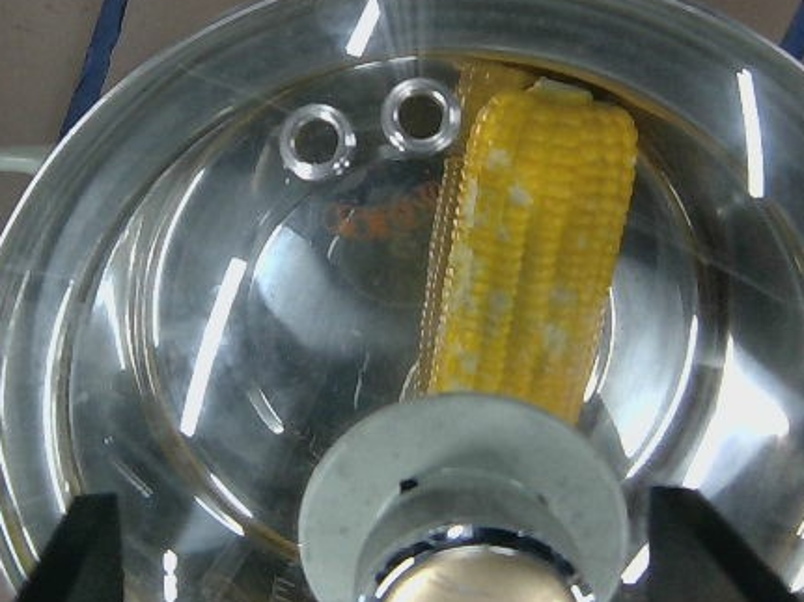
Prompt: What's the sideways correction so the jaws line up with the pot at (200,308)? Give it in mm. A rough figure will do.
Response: 53 millimeters left

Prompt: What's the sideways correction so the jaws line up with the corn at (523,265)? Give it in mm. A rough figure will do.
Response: 48 millimeters right

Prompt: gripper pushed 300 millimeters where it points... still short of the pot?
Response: No

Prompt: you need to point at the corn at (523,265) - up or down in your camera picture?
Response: Up

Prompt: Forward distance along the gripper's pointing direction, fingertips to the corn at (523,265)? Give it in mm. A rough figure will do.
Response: 90 millimeters

